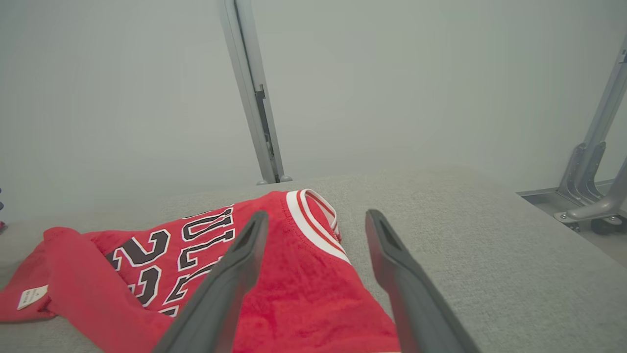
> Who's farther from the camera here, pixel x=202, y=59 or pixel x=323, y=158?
pixel x=323, y=158
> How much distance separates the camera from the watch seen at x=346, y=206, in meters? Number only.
no watch visible
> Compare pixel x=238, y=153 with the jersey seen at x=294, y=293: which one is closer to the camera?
jersey seen at x=294, y=293
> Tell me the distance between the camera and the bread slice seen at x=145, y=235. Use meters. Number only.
not visible
